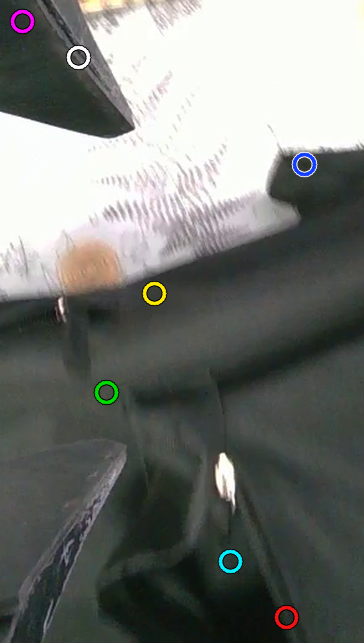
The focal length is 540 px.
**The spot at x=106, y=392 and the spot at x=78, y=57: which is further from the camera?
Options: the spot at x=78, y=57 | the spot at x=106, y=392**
the spot at x=106, y=392

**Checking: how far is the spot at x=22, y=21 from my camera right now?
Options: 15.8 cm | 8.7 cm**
8.7 cm

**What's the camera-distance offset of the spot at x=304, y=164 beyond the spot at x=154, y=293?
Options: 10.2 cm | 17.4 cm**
10.2 cm

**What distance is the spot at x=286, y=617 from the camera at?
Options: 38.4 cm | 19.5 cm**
19.5 cm

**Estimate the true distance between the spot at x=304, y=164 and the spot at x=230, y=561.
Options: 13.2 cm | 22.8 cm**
22.8 cm

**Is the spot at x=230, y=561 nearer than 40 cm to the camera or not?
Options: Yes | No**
Yes

